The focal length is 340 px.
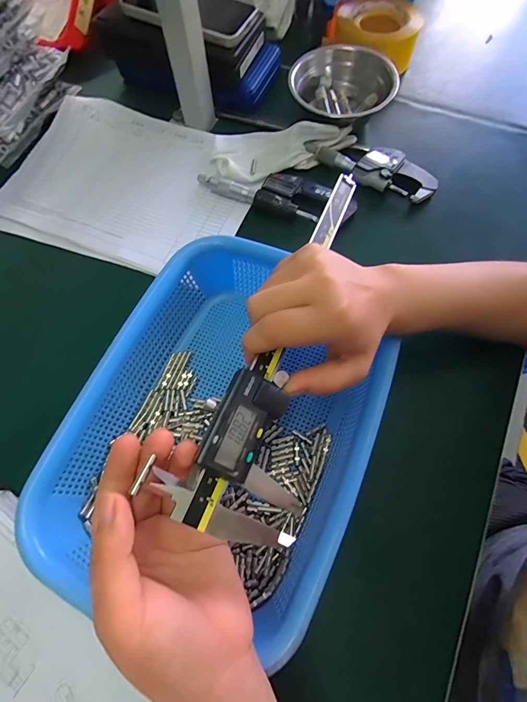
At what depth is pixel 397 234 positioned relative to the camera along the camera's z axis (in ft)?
1.442

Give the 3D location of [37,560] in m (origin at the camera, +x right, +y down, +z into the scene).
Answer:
(-0.148, 0.138, 0.224)

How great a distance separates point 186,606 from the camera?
0.544 ft

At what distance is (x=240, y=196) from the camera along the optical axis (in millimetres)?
396

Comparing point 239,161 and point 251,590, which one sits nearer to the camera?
point 251,590

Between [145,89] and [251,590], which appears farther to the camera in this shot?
[145,89]

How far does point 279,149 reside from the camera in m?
0.417

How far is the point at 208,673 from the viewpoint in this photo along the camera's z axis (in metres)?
0.155

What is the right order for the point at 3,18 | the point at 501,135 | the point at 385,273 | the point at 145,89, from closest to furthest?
1. the point at 385,273
2. the point at 3,18
3. the point at 501,135
4. the point at 145,89

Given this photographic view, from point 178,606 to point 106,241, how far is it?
364 millimetres

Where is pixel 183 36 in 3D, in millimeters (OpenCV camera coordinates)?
(-81, -319, 346)

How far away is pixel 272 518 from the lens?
0.283 m

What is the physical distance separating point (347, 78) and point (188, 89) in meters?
0.200

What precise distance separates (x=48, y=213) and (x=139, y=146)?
0.465 feet

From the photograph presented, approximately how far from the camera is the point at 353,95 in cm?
44.4

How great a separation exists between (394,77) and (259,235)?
0.784 ft

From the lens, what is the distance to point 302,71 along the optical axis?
0.409 metres

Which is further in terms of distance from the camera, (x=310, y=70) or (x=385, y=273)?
(x=310, y=70)

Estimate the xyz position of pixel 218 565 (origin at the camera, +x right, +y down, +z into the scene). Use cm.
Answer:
(-2.5, 12.0, 19.1)

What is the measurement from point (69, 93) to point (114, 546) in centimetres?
56.1

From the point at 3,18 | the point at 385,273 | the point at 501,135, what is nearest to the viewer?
the point at 385,273

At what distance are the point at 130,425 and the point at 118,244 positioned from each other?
0.684ft

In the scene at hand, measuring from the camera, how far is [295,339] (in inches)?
7.55
